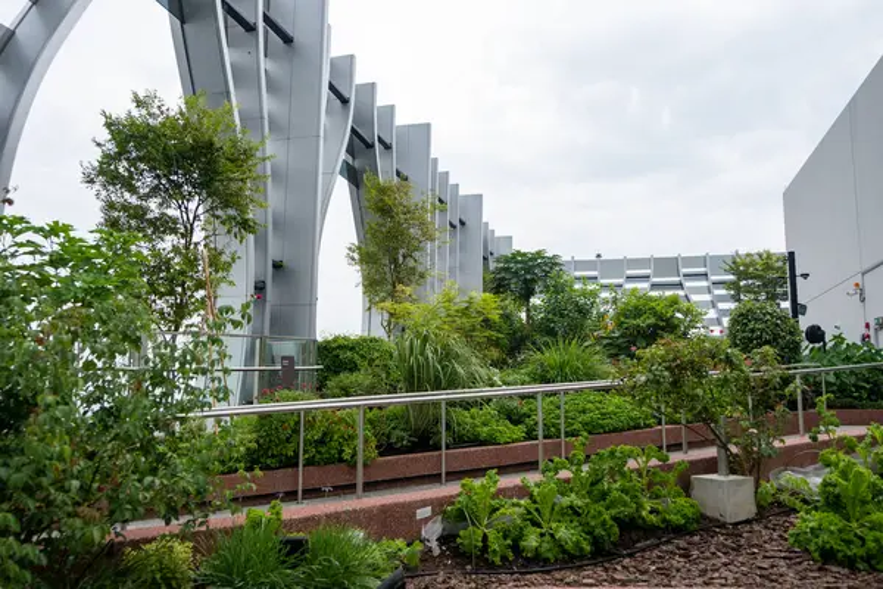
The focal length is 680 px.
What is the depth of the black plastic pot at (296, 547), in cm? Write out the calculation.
Edge pixels: (280, 544), (308, 544)
Physical size ≈ 17.1 cm
Apparent size = 308 - 280 = 28 px
Distance = focal length · physical size / apparent size = 680 · 17.1 / 28 = 415.3 cm
